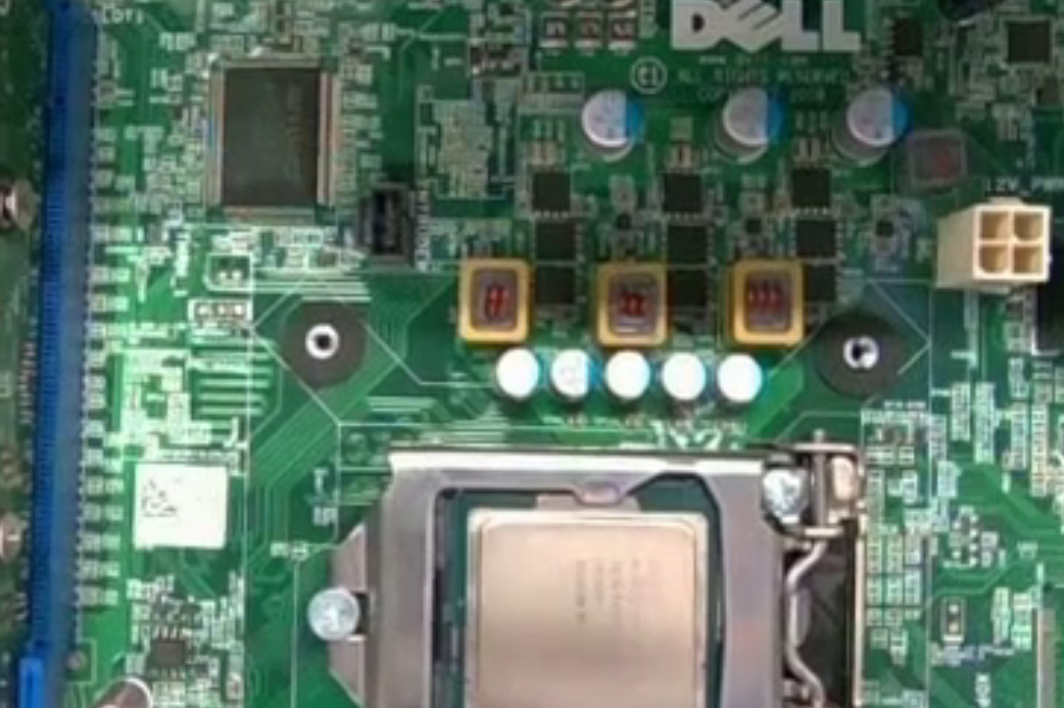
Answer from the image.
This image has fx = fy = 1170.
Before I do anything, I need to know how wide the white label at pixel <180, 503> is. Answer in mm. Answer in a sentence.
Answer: Width-wise, the white label at pixel <180, 503> comes in at 13 millimetres.
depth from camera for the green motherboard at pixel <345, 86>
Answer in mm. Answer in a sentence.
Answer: In this image, the depth of the green motherboard at pixel <345, 86> is roughly 167 millimetres.
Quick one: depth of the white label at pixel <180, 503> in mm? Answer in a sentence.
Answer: Looking through the camera, the white label at pixel <180, 503> is about 165 millimetres away.
